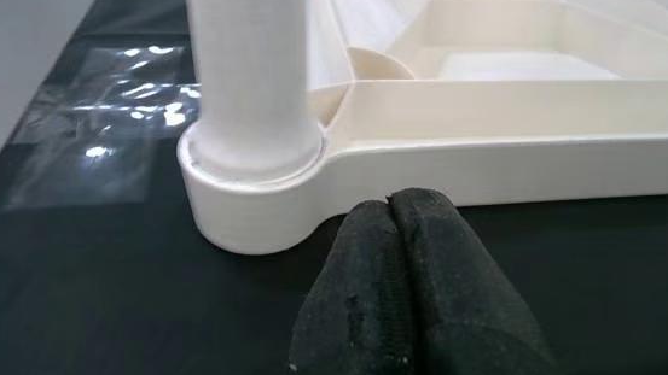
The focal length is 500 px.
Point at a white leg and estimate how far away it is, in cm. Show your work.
Location: (255, 135)
Edges: (192, 32), (305, 27)
Span in the image = √((305 − 192)² + (32 − 27)²) = 113 px
Actual span ≈ 3.5 cm
Depth = focal length × actual span ÷ span in the image = 500 × 3.5 ÷ 113 = 15.5 cm
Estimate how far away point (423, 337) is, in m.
0.063
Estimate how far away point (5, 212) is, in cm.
21.0
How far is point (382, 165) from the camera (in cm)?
19.6
